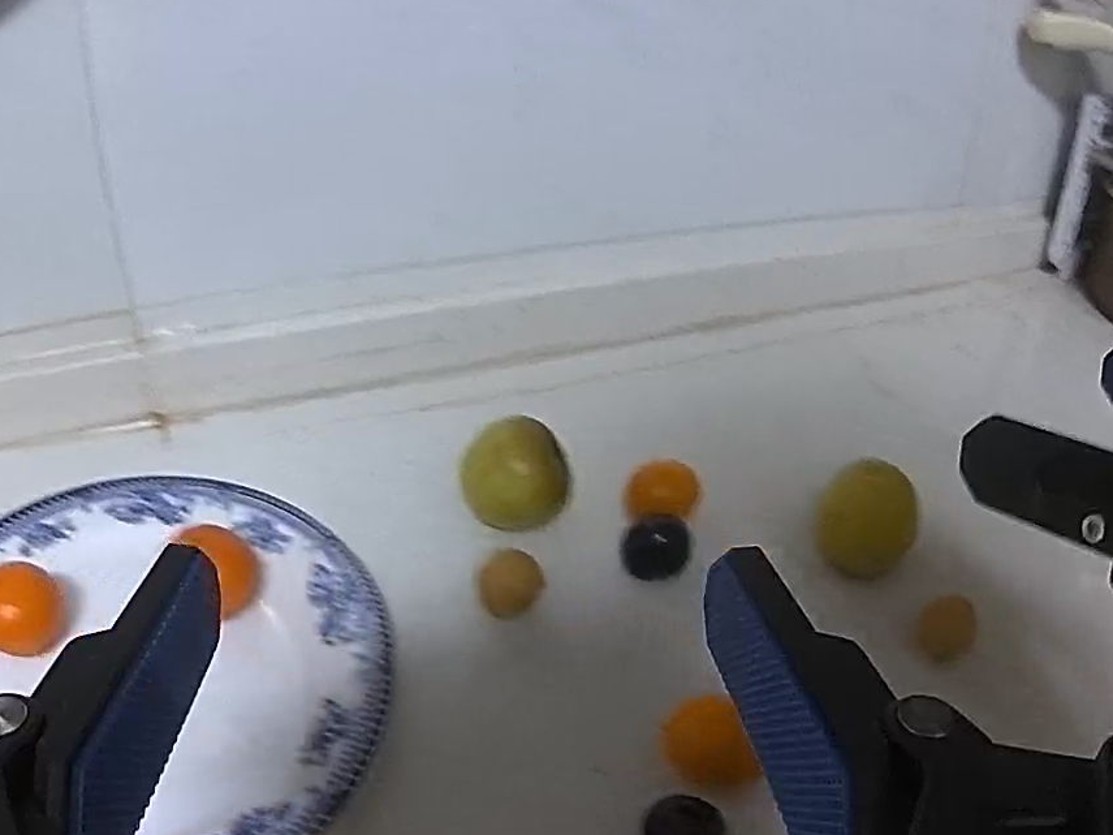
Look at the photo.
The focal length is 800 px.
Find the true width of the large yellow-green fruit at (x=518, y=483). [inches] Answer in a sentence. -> The large yellow-green fruit at (x=518, y=483) measures 1.8 inches across.
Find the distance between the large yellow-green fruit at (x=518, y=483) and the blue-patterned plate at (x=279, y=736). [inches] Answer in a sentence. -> The distance from the large yellow-green fruit at (x=518, y=483) to the blue-patterned plate at (x=279, y=736) is 5.5 inches.
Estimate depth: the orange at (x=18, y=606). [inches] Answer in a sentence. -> The orange at (x=18, y=606) has a depth from the camera of 10.5 inches.
